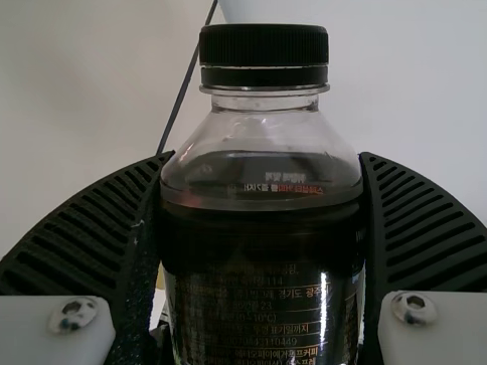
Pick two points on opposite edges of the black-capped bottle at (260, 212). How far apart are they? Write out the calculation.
Physical span ≈ 5.3 cm
Endpoints: (159, 212), (363, 212)
Apparent span = 363 − 159 = 204 px
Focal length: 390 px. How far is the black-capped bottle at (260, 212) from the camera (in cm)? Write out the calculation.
Depth = focal length × physical span ÷ apparent span = 390 × 5.3 ÷ 204 = 10.1 cm
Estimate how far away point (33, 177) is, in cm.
36.1
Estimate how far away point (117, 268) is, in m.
0.083
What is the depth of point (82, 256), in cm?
8.4
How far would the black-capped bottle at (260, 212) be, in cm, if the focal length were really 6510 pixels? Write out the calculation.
Depth = focal length × physical span ÷ apparent span = 6510 × 5.3 ÷ 204 = 169.1 cm
